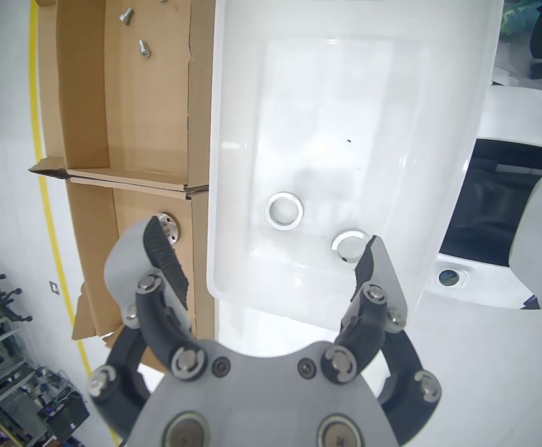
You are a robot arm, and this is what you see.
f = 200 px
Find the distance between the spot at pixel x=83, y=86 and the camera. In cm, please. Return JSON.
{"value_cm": 27.2}

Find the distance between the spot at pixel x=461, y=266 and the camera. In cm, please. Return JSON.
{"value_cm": 22.9}

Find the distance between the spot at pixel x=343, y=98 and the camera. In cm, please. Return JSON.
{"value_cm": 21.9}

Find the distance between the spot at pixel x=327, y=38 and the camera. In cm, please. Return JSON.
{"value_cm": 20.8}

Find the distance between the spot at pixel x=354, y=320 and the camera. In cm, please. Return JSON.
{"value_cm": 7.6}

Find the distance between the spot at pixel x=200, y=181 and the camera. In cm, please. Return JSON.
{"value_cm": 25.1}

